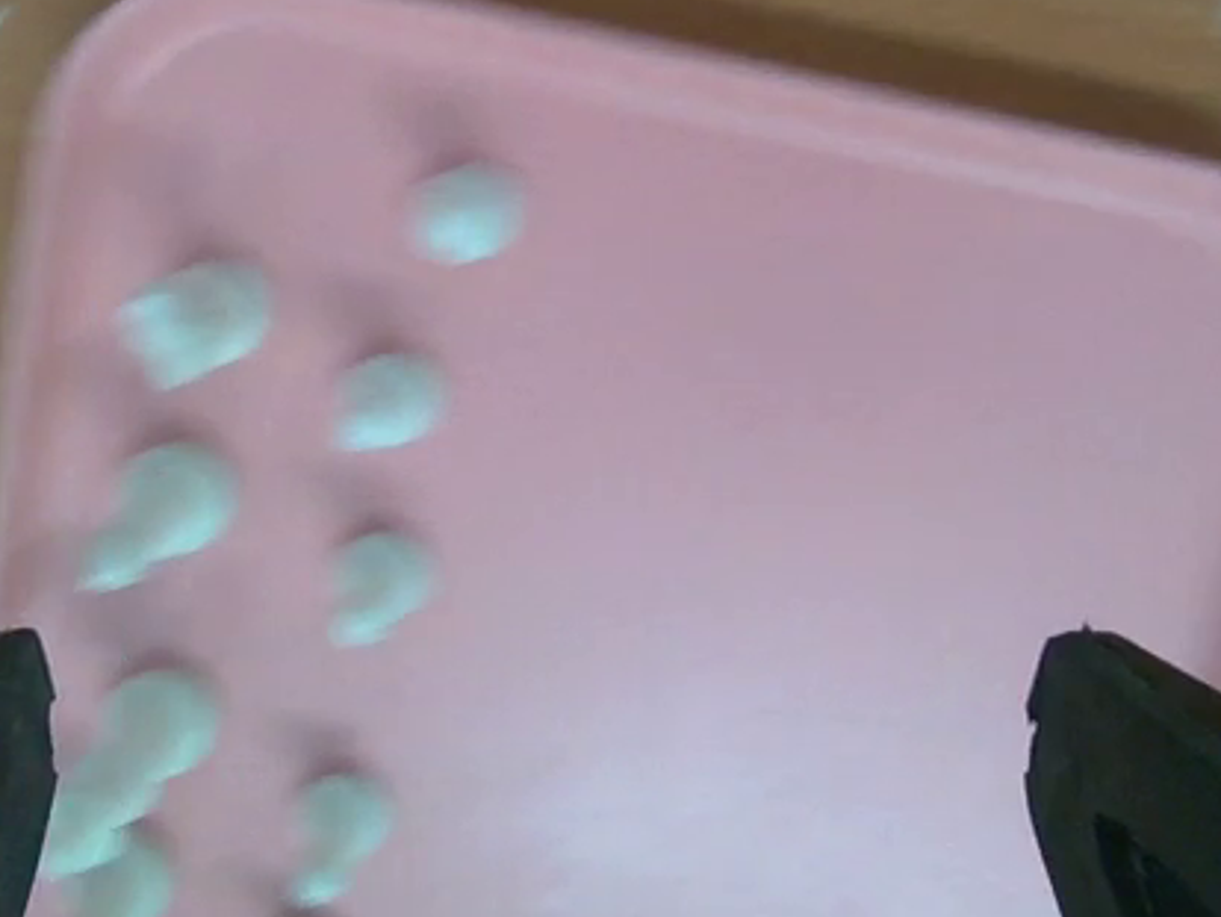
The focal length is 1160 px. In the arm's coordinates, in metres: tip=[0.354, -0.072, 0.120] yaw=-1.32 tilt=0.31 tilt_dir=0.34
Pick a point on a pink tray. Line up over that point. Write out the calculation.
Pink tray: pixel (856, 387)
Spot straight below the gripper: (561, 409)
Error right in the picture ≈ 0.051 m
Error up in the picture ≈ 0.005 m
Picture right, in the arm's axes = (cos(yaw), sin(yaw)) = (cos(-1.32), sin(-1.32)) = (0.248, -0.969)
Picture up, in the arm's axes = (-sin(yaw), cos(yaw)) = (0.969, 0.248)
Move = error right × picture right + error up × picture up = 0.051 × (0.248, -0.969) + 0.005 × (0.969, 0.248) = (0.017, -0.048) m
New position = tip + move = (0.354, -0.072) + (0.017, -0.048) = (0.371, -0.120) m
Length of the move = √(0.017² + (-0.048)²) = 0.051 m
Lined up to begin with (within 0.02 m)? 0.051 ≥ 0.02, so no
